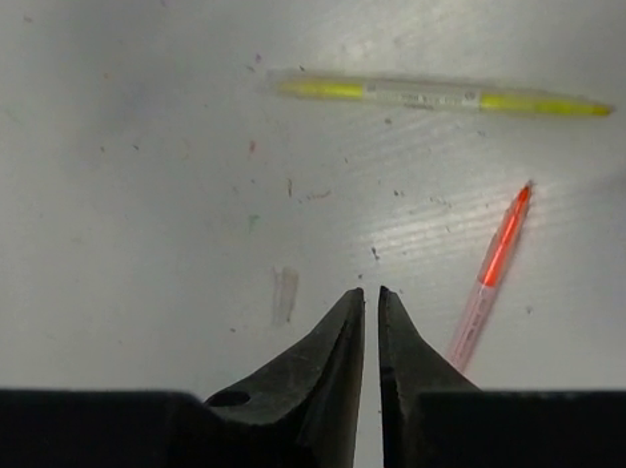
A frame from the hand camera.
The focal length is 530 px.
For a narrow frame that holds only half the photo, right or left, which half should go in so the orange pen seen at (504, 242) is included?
Right

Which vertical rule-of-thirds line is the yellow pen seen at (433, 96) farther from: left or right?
Left

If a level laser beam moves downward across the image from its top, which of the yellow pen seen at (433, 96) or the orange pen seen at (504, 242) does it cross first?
The yellow pen

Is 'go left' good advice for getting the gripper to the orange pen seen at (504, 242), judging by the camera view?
No

